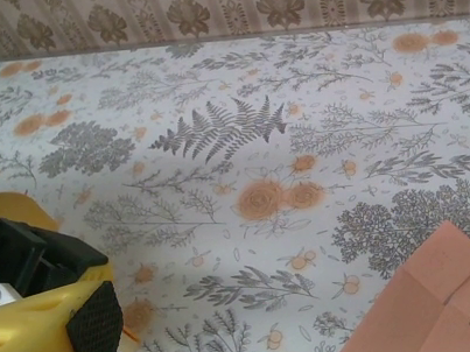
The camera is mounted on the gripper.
[INFO] axial distance tip to the flat salmon paper blank @ (426, 321): 140 millimeters
[INFO] sideways move to the flat salmon paper blank @ (426, 321): Right by 85 millimeters
